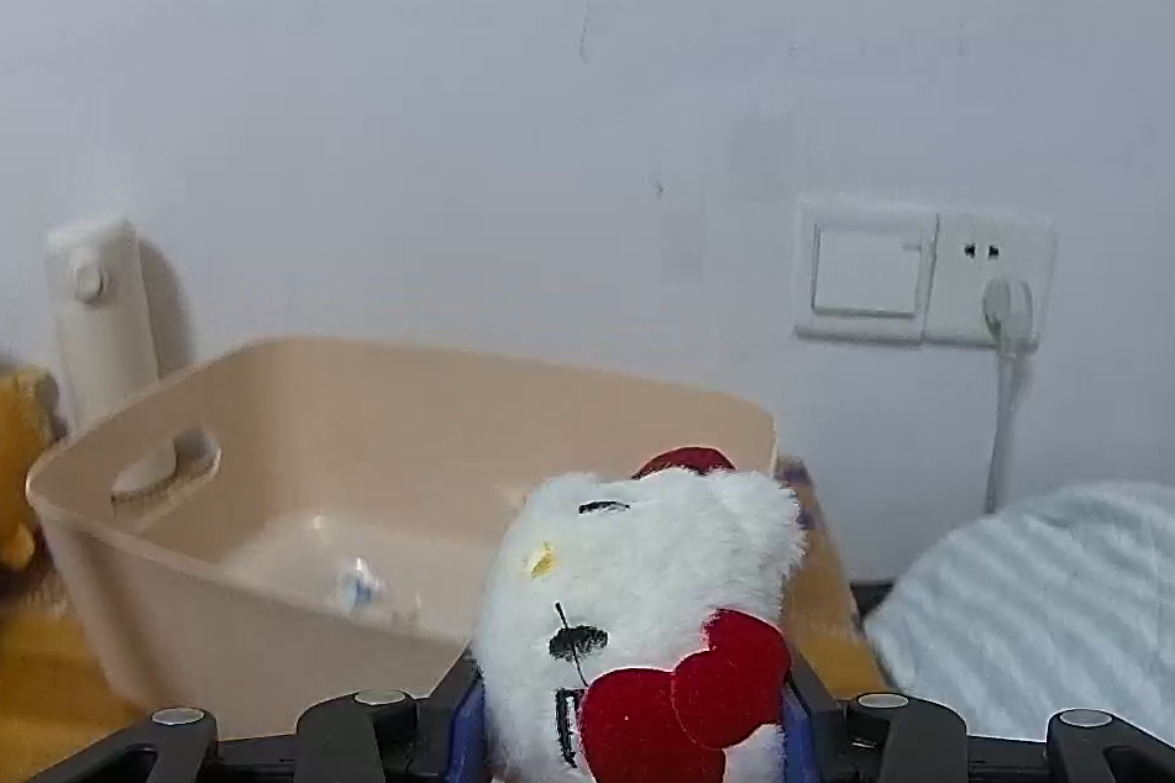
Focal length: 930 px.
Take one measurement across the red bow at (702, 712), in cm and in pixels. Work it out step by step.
Real span ~ 2.9 cm
Opposite edges: (592, 773), (789, 666)
Apparent span = sqrt((789 - 592)**2 + (773 - 666)**2) = 224 px
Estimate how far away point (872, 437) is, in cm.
63.1
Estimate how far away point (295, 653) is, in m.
0.286
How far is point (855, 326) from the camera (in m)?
0.589
